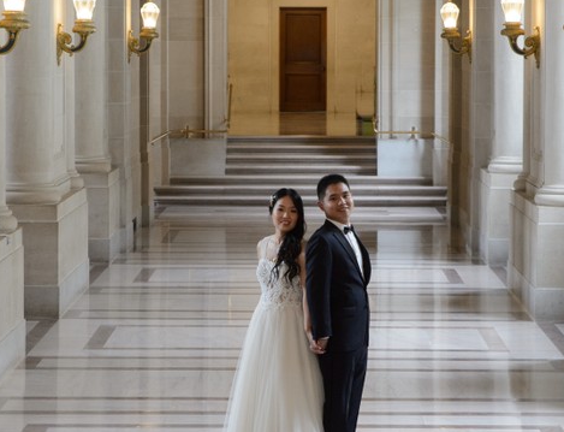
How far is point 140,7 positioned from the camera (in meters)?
22.4

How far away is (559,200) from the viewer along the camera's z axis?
46.1 ft

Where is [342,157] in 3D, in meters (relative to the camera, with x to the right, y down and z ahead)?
(1.12, -1.10, 26.55)

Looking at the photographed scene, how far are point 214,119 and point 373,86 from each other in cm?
1034

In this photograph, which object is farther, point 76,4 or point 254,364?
point 76,4

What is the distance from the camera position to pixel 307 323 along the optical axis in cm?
769

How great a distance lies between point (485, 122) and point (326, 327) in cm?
1243

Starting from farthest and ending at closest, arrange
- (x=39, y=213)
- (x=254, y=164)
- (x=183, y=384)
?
(x=254, y=164), (x=39, y=213), (x=183, y=384)

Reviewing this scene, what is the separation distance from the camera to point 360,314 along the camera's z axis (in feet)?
25.4

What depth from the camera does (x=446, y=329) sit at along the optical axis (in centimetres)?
1360

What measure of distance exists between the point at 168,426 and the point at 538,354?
396 centimetres

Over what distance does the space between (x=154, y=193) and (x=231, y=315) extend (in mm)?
10684

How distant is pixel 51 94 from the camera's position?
1428 cm

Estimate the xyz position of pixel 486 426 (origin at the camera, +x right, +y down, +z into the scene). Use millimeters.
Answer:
(1412, 1453, 9770)

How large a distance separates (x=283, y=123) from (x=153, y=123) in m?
8.69

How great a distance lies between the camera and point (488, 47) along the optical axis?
19435 millimetres

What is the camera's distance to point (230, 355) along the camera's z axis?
12.3m

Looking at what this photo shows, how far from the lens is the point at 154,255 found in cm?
1908

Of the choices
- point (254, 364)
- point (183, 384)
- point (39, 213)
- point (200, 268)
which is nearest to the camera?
point (254, 364)

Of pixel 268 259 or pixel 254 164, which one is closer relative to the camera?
pixel 268 259

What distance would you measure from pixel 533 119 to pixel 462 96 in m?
6.27

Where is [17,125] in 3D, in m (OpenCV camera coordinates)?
(-2.58, -0.88, 13.93)

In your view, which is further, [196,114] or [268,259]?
[196,114]
